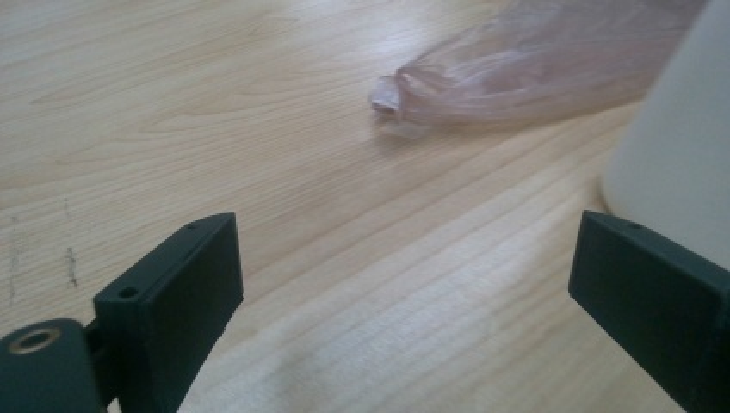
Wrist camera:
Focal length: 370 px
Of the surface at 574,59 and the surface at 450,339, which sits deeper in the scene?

surface at 574,59

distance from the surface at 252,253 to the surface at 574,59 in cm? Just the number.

20.0

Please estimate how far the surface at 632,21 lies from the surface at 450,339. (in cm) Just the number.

23.0

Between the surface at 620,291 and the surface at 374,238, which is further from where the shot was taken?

surface at 374,238

